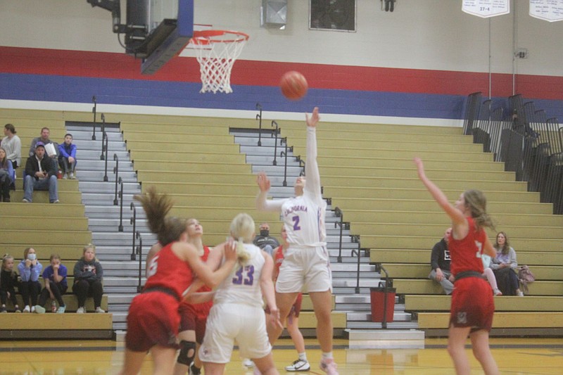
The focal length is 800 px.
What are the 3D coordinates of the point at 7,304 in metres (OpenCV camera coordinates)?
(-4.04, 1.73, 11.81)

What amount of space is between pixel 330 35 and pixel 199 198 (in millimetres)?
6240

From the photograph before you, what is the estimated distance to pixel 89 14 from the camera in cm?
1753

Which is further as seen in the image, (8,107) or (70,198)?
(8,107)

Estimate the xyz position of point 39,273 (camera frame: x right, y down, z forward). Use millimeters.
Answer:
(-3508, 1242, 11609)

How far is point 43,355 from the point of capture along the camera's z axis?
10016 mm

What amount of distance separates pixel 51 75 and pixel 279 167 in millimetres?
5342

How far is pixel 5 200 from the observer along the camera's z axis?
13734 mm

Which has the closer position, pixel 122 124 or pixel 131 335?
pixel 131 335

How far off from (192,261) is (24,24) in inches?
517

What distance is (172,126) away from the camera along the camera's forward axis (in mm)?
17312

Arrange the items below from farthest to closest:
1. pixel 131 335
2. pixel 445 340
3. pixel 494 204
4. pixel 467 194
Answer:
pixel 494 204 > pixel 445 340 > pixel 467 194 > pixel 131 335

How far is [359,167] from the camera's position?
16734 mm

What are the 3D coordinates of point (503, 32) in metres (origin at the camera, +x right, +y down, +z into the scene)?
(5.47, -3.83, 19.75)

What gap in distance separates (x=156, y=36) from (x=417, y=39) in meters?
11.1

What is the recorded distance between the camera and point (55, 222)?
1338 centimetres

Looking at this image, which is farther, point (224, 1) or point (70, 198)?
point (224, 1)

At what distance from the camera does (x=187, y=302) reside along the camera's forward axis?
21.1 feet

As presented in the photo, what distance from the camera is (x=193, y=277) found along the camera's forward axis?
237 inches

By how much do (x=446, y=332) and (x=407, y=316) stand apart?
668 mm

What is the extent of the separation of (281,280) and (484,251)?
6.42 feet

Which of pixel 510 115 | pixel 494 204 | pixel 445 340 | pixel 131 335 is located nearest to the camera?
pixel 131 335

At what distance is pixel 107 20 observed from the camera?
695 inches
